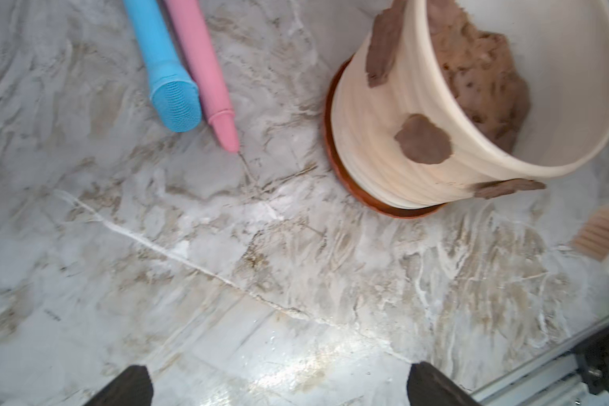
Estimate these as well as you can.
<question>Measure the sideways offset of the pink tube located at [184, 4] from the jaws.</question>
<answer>10.1 cm to the left</answer>
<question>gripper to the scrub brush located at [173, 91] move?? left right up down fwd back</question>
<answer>10.5 cm to the left, then 8.3 cm up, then 22.7 cm forward</answer>
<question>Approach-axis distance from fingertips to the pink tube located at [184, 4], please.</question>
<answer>28.8 cm</answer>
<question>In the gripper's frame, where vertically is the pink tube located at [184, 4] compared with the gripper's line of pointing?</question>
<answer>15.9 cm up</answer>
